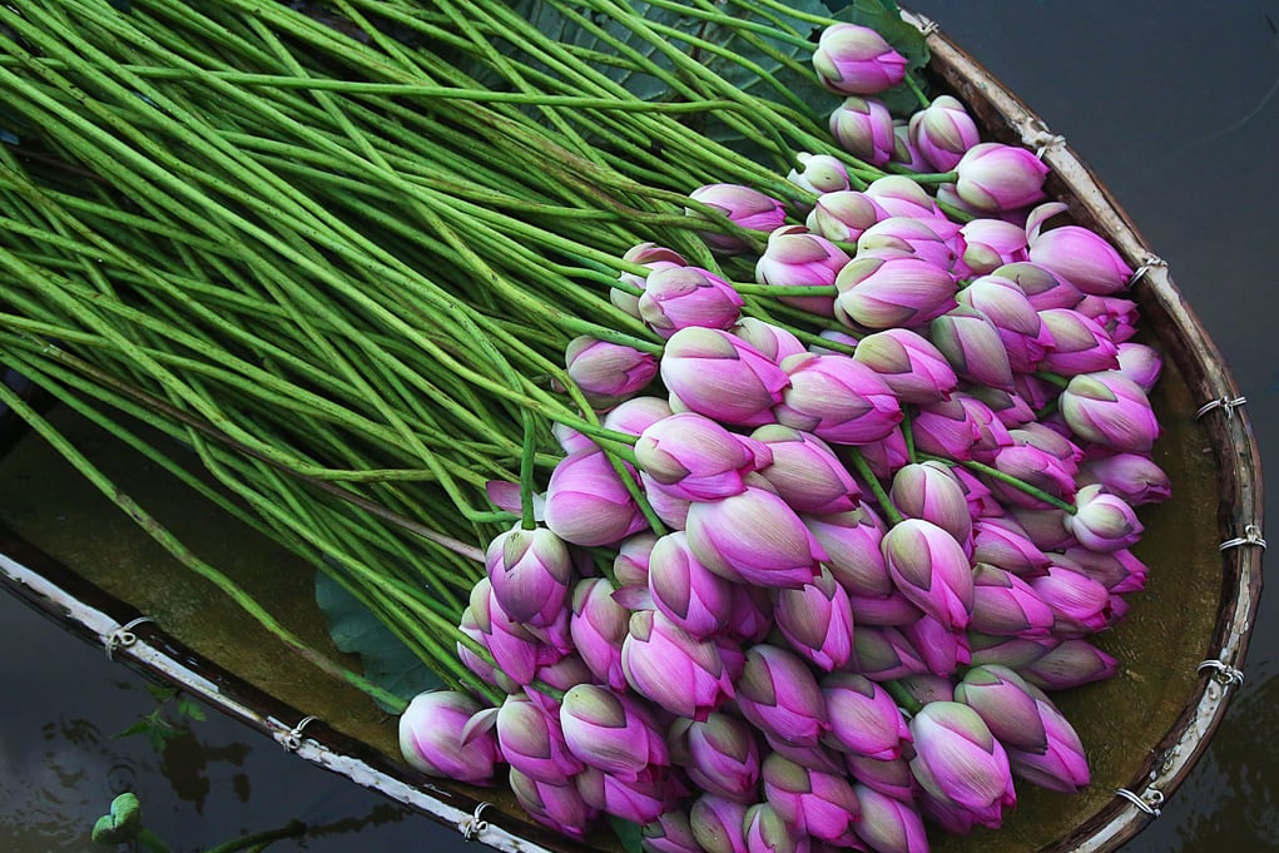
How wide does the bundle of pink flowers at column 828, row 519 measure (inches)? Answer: Maybe 25.9 inches.
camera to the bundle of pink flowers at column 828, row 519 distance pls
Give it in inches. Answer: I'd estimate 40.8 inches.
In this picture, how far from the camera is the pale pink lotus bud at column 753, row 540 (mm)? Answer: Depth: 942 millimeters.
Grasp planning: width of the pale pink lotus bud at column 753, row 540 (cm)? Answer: Around 6.6 centimeters, I'd say.
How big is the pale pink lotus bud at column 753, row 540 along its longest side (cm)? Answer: That's around 9.6 centimeters.
